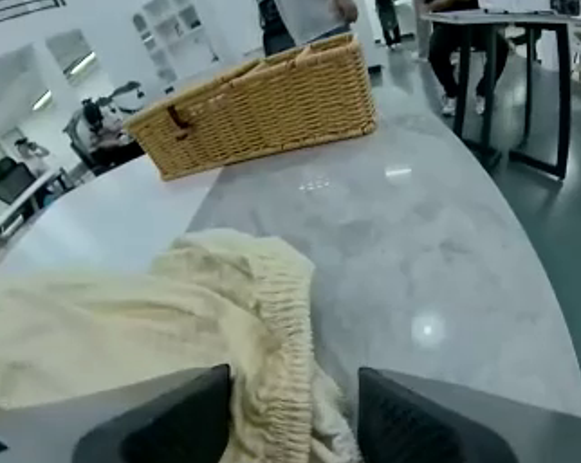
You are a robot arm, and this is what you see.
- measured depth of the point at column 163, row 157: 0.4m
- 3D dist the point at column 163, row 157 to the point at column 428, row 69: 3.5m
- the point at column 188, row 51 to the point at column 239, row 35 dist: 0.7m
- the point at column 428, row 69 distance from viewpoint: 2.7m
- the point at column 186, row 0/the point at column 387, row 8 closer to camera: the point at column 186, row 0
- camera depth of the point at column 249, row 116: 0.3m
